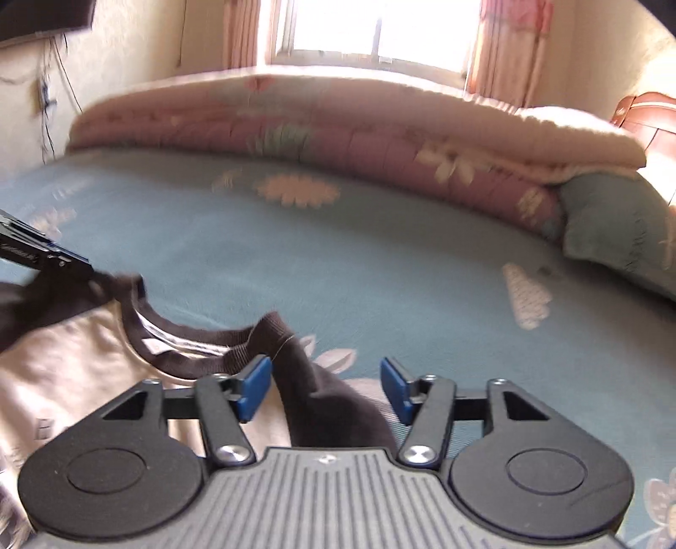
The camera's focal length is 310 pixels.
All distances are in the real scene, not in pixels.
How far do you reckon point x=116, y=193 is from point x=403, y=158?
Approximately 55.8 cm
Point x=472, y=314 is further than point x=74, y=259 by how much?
Approximately 7.4 cm
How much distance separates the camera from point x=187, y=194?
Approximately 47.4 cm
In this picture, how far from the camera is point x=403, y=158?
Approximately 57.4 cm
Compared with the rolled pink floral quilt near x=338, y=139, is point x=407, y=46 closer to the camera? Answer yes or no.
No
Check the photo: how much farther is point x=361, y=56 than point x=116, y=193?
Approximately 123.7 cm
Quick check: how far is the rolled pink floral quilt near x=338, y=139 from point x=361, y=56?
Approximately 169.9 cm
